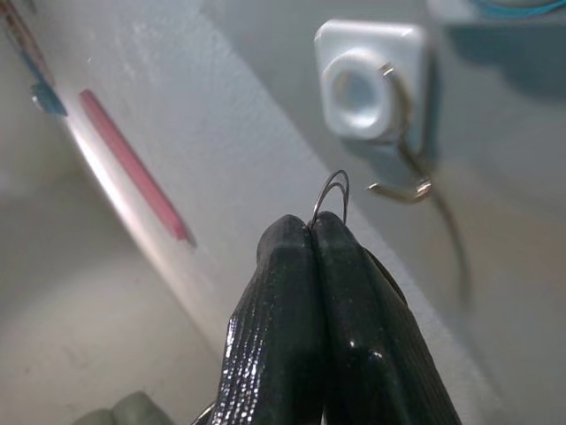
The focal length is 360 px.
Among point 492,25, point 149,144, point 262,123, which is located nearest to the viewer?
point 492,25

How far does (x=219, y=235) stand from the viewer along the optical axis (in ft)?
1.346

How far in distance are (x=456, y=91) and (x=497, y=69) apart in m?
0.012

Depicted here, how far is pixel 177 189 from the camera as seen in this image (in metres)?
0.452

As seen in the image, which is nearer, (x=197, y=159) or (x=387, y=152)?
(x=387, y=152)

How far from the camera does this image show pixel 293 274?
0.219ft

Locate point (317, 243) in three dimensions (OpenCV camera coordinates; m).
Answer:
(0.007, 0.008, 0.078)

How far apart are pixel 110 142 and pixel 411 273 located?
20.77 inches

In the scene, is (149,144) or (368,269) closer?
(368,269)

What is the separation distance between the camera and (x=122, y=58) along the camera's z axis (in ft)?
1.104

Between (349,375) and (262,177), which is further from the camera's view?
(262,177)

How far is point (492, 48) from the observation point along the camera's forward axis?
8.3 centimetres

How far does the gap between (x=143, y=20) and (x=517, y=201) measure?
0.850ft

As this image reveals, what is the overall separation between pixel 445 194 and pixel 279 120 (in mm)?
94

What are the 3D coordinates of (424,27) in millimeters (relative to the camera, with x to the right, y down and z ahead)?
(37, -47, 93)

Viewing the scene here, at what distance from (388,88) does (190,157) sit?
25.5 centimetres

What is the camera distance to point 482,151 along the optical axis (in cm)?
9.9

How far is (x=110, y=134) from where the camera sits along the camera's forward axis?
548 mm

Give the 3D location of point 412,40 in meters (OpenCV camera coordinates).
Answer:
(0.035, -0.045, 0.097)

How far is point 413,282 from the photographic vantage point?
157 mm

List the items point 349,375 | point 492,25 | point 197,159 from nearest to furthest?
1. point 349,375
2. point 492,25
3. point 197,159

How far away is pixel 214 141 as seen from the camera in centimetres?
26.7

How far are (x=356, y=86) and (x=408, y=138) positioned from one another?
0.078 ft
